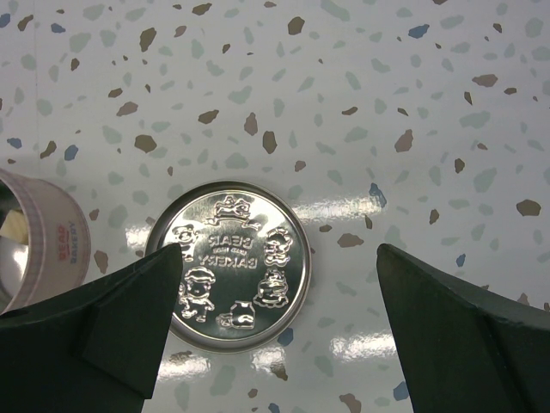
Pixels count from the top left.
The distance separating the embossed tin lid @ (228, 262) from the fingertips is 0.143 m.
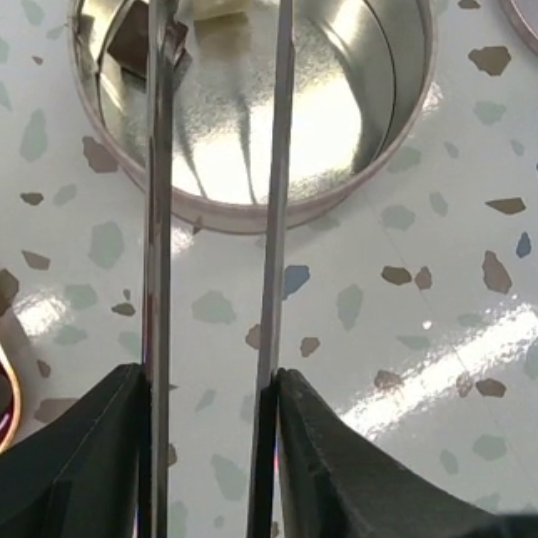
The distance separating the round silver tin @ (368, 117) from the fingertips is 0.189 m.
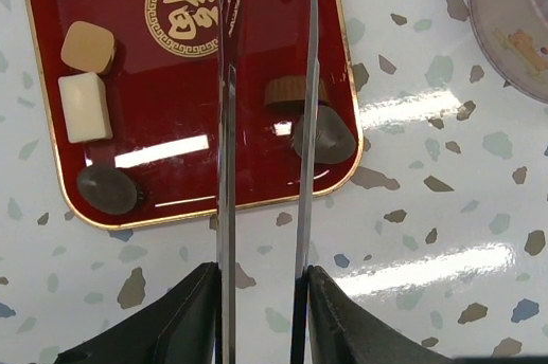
The distance separating the round tin @ (532, 33) from the fingertips is 0.179 m.
